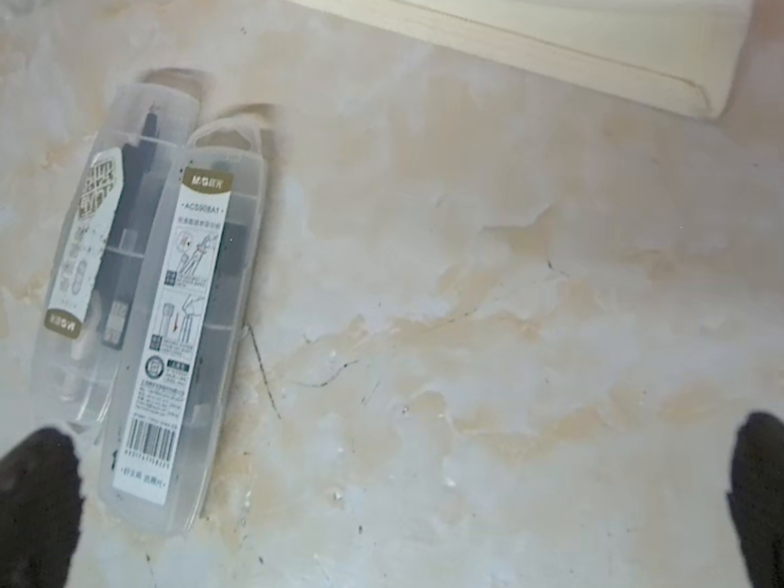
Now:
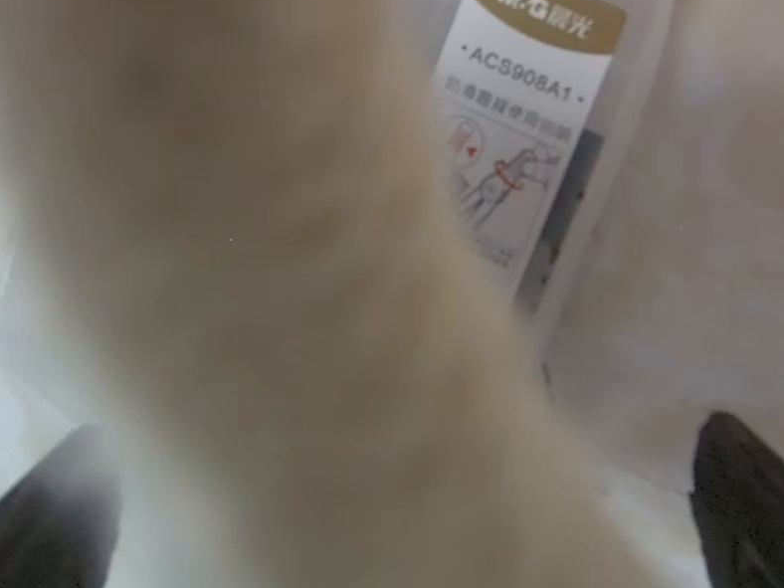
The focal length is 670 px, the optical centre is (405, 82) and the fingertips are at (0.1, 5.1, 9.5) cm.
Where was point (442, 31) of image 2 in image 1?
[176, 202]
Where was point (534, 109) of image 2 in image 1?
[204, 220]
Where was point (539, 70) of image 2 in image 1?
[206, 204]
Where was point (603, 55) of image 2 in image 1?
[226, 192]
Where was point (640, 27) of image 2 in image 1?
[249, 179]
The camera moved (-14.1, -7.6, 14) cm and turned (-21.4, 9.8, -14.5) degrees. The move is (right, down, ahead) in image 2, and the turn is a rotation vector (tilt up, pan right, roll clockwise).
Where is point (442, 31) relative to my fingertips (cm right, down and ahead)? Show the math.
Same point in image 1: (176, 202)
Lens distortion: small
With the camera's turn undone = (176, 202) rotated by (21.4, -9.8, 14.5) degrees = (40, -134)
Shift in x = 40 − 442 = -402 px
Pixels from centre = 40 − 405 = -365 px
Depth = (focal length × move right − pixels from centre × move ahead) / shift = (670 × (-14.1) − (-365) × 14) / (-402) = (-9447 − (-5110)) / (-402) = -4337 / (-402) = 10.8 cm
Right of the camera = (x − centre x) × depth / focal length = (442 − 405) × 10.8 / 670 = 0.6 cm
Down from the camera = (y − centre y) × depth / focal length = (31 − 82) × 10.8 / 670 = -0.8 cm
From the fingertips = (right, down, depth) − fingertips = (0.6, -0.8, 10.8) − (0.1, 5.1, 9.5) = (0.5, -5.9, 1.3) cm
If I closed now, would that point be between the fingertips? no
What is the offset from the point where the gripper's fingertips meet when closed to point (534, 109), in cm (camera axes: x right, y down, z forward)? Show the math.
Same point in image 1: (204, 220)
Lens distortion: small
With the camera's turn undone = (204, 220) rotated by (21.4, -9.8, 14.5) degrees = (71, -106)
Shift in x = 71 − 534 = -463 px
Pixels from centre = 71 − 405 = -334 px
Depth = (focal length × move right − pixels from centre × move ahead) / shift = (670 × (-14.1) − (-334) × 14) / (-463) = (-9447 − (-4676)) / (-463) = -4771 / (-463) = 10.3 cm
Right of the camera = (x − centre x) × depth / focal length = (534 − 405) × 10.3 / 670 = 2.0 cm
Down from the camera = (y − centre y) × depth / focal length = (109 − 82) × 10.3 / 670 = 0.4 cm
From the fingertips = (right, down, depth) − fingertips = (2.0, 0.4, 10.3) − (0.1, 5.1, 9.5) = (1.9, -4.7, 0.8) cm
If I closed now, would that point be between the fingertips? no
